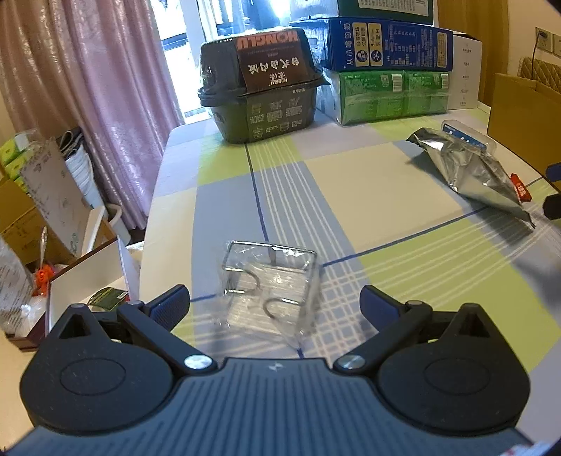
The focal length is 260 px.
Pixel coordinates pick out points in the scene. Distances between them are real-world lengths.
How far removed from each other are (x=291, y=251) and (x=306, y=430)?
0.181 meters

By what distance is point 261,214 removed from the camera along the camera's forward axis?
0.878 feet

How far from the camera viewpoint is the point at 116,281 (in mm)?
552

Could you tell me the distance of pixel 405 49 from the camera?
328mm

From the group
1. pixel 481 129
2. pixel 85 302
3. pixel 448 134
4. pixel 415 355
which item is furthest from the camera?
pixel 85 302

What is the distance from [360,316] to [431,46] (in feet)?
1.530

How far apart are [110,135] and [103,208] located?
39.2 cm

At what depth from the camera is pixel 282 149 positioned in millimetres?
366

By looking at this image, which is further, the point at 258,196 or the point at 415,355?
the point at 258,196

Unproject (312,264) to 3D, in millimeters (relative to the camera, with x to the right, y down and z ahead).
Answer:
(29, 33, 207)

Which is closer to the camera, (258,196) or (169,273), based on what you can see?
(169,273)

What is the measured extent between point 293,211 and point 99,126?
50.11 inches

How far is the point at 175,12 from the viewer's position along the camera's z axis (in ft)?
3.310

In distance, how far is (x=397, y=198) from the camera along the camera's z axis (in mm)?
259

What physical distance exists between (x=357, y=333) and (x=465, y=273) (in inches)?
4.39

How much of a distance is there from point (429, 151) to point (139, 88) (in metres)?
1.266

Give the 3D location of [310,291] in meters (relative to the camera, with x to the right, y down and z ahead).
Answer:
(0.026, 0.051, 0.192)

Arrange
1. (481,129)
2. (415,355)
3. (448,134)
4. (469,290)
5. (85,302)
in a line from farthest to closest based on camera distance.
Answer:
(85,302) → (481,129) → (448,134) → (469,290) → (415,355)

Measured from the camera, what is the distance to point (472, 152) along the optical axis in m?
0.211

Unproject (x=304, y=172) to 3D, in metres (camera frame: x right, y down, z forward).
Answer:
(0.035, -0.062, 0.315)

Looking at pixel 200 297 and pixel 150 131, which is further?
pixel 150 131

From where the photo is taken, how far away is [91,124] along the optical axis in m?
0.984

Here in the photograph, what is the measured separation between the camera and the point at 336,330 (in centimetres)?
16.8
